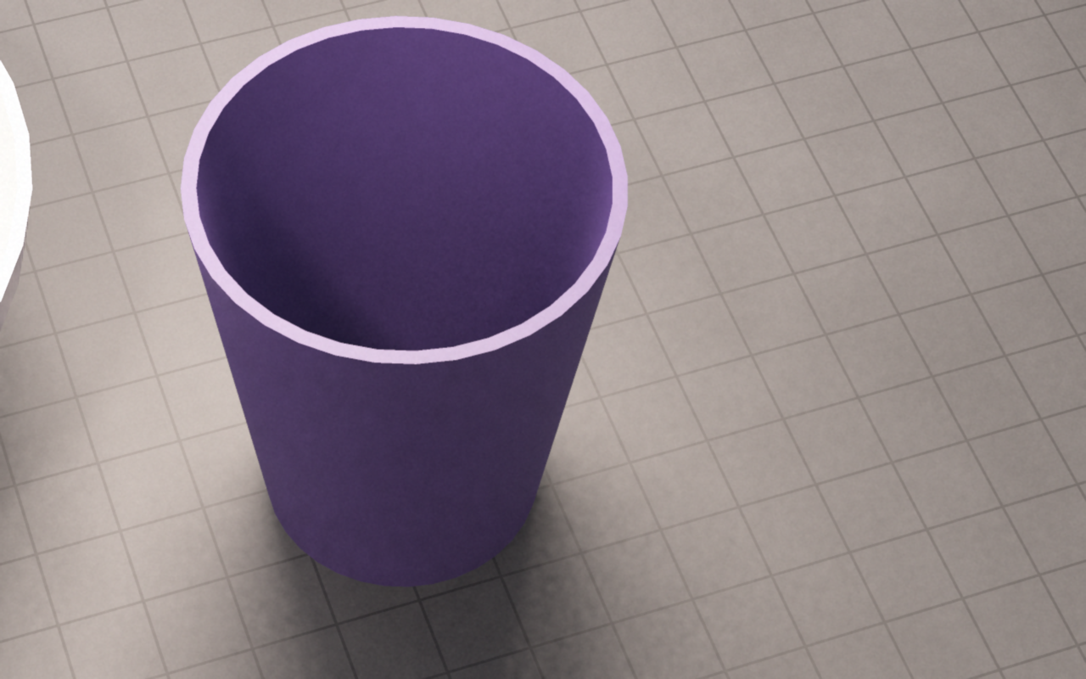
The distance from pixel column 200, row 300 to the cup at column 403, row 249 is 64 mm.
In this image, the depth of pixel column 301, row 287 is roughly 629 mm.
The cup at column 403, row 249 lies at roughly 634 mm from the camera.
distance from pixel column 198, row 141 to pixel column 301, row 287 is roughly 70 mm
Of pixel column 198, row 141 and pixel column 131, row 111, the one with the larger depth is pixel column 131, row 111.
